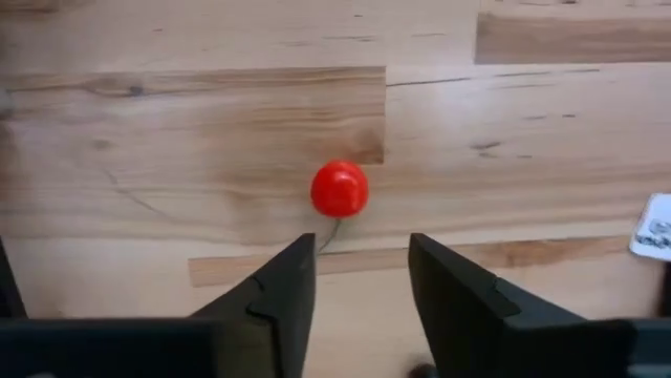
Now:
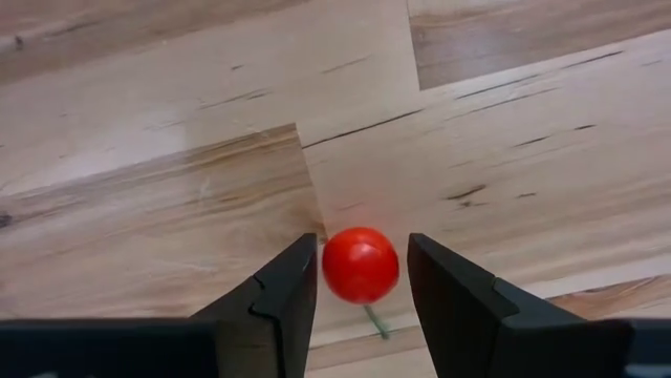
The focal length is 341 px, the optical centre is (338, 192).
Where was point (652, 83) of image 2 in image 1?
[616, 96]
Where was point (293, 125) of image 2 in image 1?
[384, 67]
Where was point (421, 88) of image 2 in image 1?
[475, 63]
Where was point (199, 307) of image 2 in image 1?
[270, 197]
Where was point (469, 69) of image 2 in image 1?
[507, 58]
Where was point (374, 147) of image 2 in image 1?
[434, 97]
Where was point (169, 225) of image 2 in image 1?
[269, 123]
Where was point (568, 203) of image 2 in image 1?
[550, 169]
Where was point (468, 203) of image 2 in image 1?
[485, 154]
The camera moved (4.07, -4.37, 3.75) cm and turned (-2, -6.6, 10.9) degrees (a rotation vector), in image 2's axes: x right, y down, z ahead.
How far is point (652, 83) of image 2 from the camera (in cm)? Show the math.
In image 1: (616, 96)
Lens distortion: small
With the camera's turn undone = (616, 96) rotated by (2, 6.6, -10.9) degrees = (664, 10)
Disparity in y = 10 − 83 = -73 px
Pixels from centre = 10 − 192 = -182 px
Depth = (focal length × move down − pixels from centre × move ahead) / disparity = (341 × (-4.37) − (-182) × 3.75) / (-73) = (-1490.17 − (-682.5)) / (-73) = -807.67 / (-73) = 11.1 cm
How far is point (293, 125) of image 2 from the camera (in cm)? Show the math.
In image 1: (384, 67)
Lens distortion: small
With the camera's turn undone = (384, 67) rotated by (2, 6.6, -10.9) degrees = (399, 40)
Disparity in x = 399 − 293 = 106 px
Pixels from centre = 399 − 338 = 61 px
Depth = (focal length × move right − pixels from centre × move ahead) / disparity = (341 × 4.07 − 61 × 3.75) / 106 = (1387.87 − 228.75) / 106 = 1159.12 / 106 = 10.9 cm
